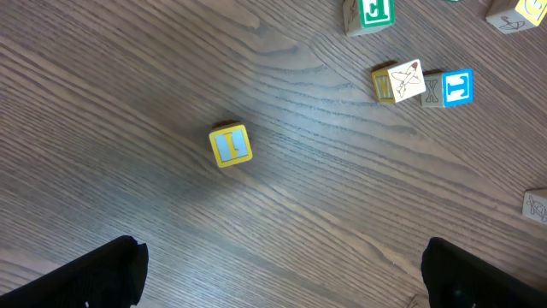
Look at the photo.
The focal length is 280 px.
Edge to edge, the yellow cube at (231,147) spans 31 millimeters.
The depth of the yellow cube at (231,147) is 225 millimeters.
